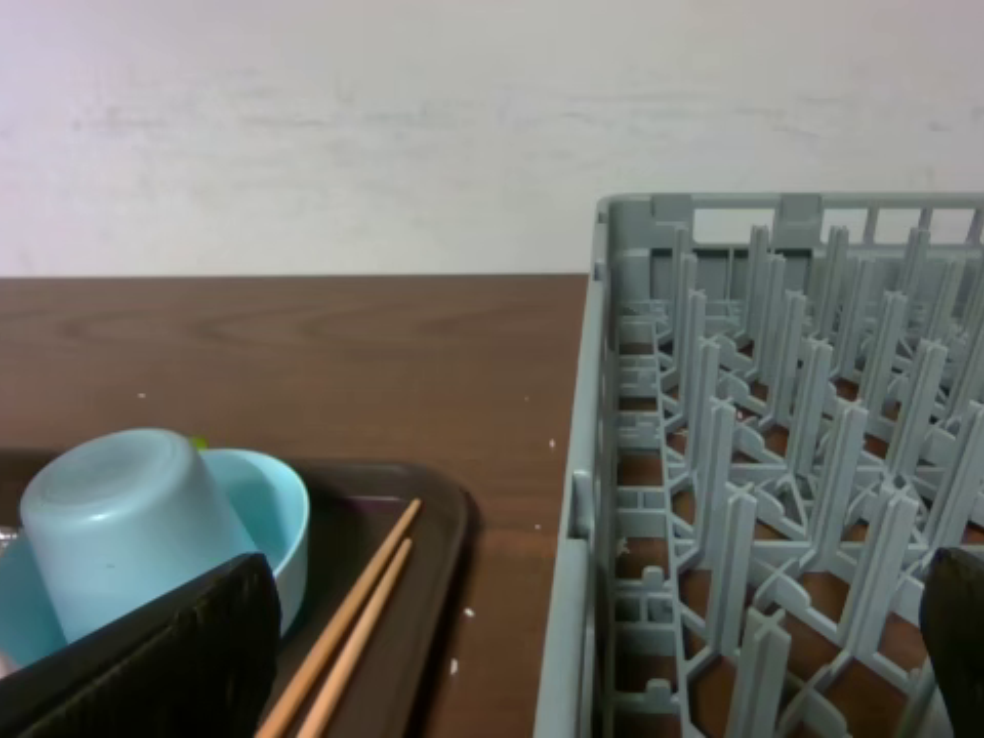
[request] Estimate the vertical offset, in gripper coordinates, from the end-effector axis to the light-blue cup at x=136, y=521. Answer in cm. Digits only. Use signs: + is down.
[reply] 7.4
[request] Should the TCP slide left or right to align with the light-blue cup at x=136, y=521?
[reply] left
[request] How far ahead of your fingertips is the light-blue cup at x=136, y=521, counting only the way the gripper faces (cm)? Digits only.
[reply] 11.4
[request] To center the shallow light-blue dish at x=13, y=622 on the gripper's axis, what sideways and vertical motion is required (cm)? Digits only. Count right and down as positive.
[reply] [-21.7, 12.1]
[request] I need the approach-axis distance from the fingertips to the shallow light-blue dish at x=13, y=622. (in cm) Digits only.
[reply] 11.4
